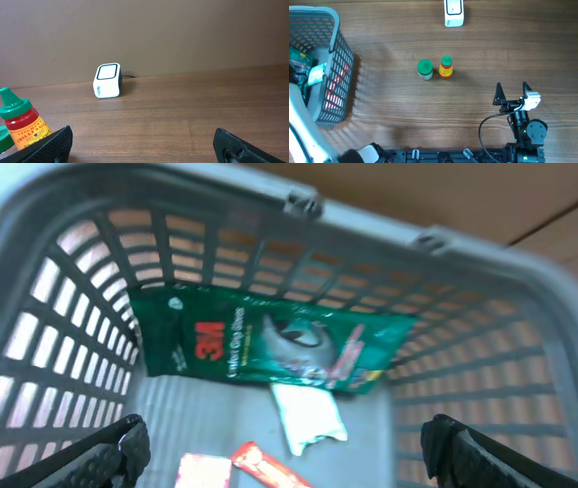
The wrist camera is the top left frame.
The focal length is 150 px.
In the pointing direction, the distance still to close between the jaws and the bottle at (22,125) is 10.6 centimetres.
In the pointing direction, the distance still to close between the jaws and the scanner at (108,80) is 38.6 centimetres.
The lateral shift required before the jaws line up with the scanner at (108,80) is 12.3 centimetres to the left.
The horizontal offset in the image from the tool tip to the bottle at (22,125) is 19.1 centimetres to the left.
